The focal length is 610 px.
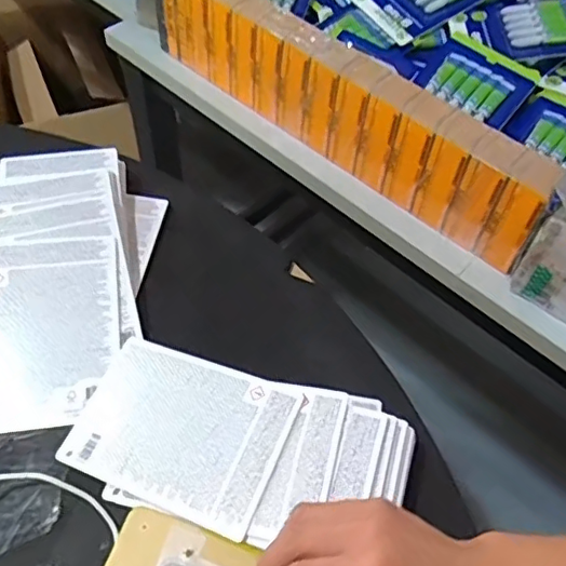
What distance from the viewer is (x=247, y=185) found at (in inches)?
59.93

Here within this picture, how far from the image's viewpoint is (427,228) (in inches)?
25.18

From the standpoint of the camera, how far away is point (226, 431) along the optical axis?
0.468 metres

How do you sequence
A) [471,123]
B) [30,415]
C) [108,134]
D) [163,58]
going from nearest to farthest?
[30,415], [471,123], [163,58], [108,134]

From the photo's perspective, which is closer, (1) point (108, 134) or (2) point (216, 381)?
(2) point (216, 381)

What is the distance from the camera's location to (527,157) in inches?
21.18

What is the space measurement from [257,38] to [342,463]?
1.489 feet

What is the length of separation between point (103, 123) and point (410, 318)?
818mm

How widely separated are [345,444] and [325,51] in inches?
15.16

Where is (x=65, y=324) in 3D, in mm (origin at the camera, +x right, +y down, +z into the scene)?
(-191, 36, 537)

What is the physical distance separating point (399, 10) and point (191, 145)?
2.823 feet

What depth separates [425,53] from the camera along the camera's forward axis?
0.759 meters

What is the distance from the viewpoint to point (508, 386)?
1.366 meters

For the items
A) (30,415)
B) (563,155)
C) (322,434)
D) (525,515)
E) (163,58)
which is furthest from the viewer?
(525,515)

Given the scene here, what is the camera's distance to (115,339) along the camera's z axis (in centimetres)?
53.5

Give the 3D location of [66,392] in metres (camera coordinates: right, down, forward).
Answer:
(-0.181, 0.092, 0.515)

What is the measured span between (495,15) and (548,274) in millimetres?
376

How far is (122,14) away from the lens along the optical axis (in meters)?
0.878

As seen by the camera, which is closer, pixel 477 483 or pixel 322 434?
pixel 322 434

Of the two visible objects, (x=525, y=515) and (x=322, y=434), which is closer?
(x=322, y=434)

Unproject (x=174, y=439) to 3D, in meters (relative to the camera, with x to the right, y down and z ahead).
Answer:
(-0.084, 0.120, 0.475)

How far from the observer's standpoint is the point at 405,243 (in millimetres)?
639

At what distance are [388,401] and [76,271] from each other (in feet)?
0.988
